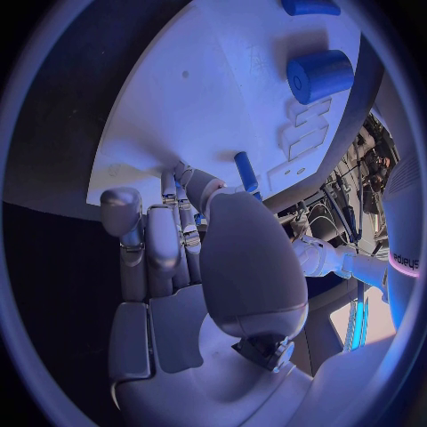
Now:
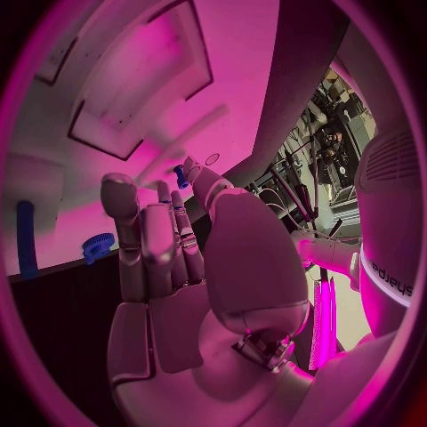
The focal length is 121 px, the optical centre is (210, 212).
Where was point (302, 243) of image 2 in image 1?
[346, 256]
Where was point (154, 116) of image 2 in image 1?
[301, 150]
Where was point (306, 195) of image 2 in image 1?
[352, 216]
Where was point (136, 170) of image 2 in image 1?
[274, 167]
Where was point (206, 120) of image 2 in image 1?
[308, 152]
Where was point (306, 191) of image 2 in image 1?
[352, 213]
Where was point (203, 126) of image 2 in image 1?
[305, 155]
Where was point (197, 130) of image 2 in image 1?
[303, 156]
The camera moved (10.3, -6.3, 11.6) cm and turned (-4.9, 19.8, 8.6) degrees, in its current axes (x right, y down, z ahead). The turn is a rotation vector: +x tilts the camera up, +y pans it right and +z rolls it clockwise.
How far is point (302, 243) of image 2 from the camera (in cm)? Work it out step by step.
Same point in image 1: (346, 256)
Lens distortion: too large to triangulate
Depth by eye: about 38.1 cm
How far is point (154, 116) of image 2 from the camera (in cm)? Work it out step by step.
Same point in image 1: (301, 150)
Lens distortion: too large to triangulate
Depth by eye: about 5.7 cm
